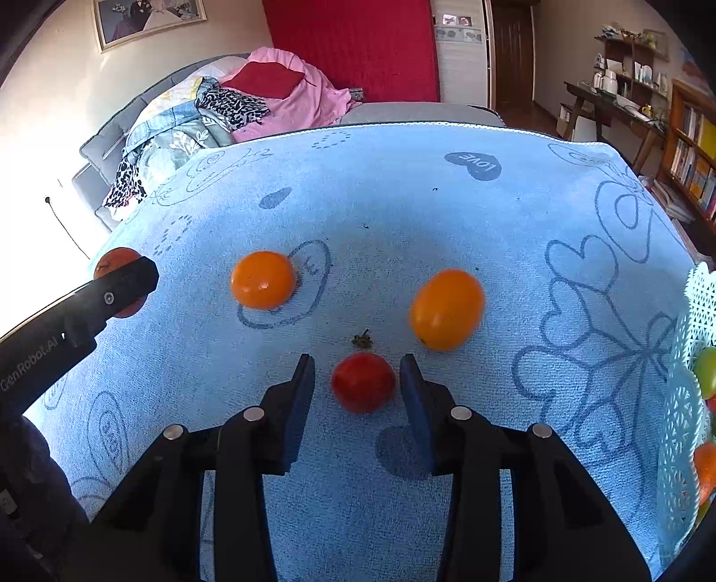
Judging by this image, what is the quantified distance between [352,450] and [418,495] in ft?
0.123

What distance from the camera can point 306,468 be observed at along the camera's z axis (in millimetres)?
110

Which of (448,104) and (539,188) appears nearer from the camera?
(539,188)

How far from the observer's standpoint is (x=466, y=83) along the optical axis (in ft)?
7.074

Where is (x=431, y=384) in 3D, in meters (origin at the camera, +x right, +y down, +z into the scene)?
(0.027, 0.032, 0.092)

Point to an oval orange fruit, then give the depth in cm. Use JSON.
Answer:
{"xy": [446, 309], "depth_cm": 12.1}

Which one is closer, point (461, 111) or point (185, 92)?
point (185, 92)

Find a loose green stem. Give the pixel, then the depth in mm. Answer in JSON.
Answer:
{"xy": [363, 340], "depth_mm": 148}

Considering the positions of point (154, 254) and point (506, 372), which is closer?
point (506, 372)

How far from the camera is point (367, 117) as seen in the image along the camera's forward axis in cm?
148.8

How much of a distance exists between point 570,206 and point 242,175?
374 mm

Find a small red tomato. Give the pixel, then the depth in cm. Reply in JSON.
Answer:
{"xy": [363, 382], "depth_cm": 11.3}

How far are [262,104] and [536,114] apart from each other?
3.839 m

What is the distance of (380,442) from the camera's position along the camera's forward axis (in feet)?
0.373

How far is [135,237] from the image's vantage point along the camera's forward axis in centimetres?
28.1

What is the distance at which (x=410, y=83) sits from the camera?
212.5 cm

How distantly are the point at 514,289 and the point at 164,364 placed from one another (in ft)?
0.788

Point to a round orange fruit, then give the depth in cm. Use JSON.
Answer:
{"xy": [263, 280], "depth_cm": 15.4}

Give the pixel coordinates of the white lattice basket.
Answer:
(680, 430)

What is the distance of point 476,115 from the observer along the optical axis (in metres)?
1.386

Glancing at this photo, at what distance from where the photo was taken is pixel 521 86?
3024 mm

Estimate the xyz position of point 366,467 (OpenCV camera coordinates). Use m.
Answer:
(0.005, 0.079, 0.107)
